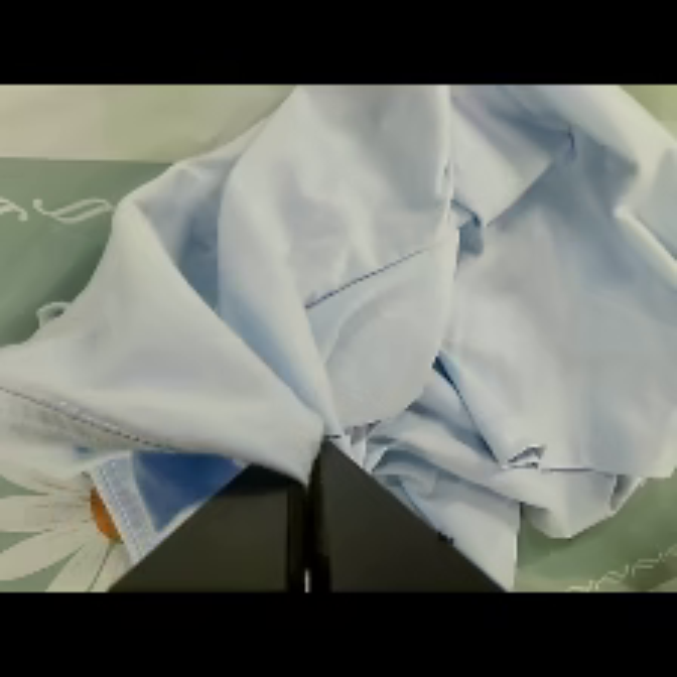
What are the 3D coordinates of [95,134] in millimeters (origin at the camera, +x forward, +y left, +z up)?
(275, 84, 82)

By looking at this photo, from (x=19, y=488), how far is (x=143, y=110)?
15.1cm

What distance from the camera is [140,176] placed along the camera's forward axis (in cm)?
28.5

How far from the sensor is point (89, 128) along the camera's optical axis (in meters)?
0.274

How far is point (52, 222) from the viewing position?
26.9cm

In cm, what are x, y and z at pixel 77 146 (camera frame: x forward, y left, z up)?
(27.2, 8.9, 7.6)

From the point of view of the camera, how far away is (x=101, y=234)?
27.8 cm

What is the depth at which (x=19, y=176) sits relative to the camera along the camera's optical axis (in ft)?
0.858

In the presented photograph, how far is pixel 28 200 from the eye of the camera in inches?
10.38

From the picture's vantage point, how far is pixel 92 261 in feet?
0.909

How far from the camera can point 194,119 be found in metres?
0.296

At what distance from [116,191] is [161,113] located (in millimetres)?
38

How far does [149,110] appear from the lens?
0.285 m

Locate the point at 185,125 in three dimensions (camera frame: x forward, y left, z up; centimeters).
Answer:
(29.4, 5.3, 9.1)
